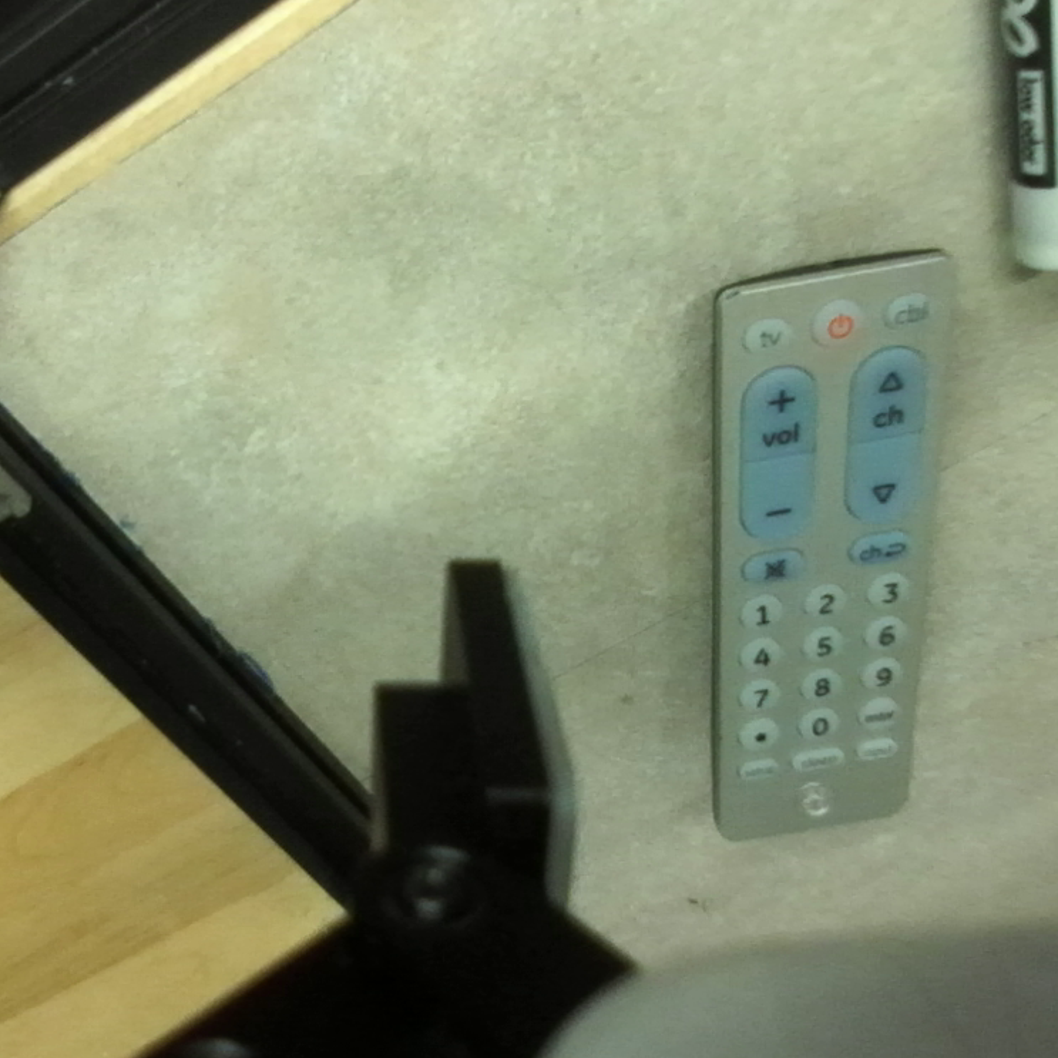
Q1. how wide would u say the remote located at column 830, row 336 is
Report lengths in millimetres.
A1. 48 millimetres

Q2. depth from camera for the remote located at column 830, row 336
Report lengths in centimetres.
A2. 30.8 centimetres

